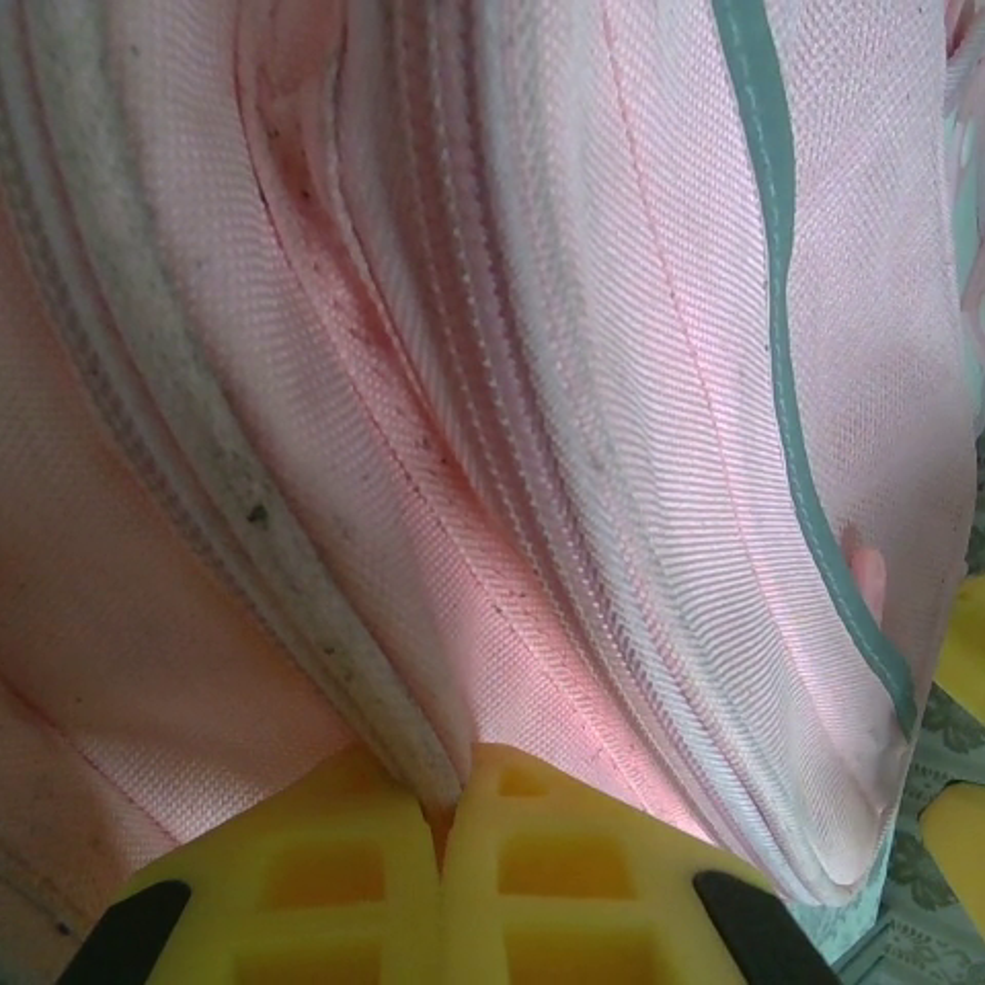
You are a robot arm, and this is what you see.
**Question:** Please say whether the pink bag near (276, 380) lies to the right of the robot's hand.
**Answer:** no

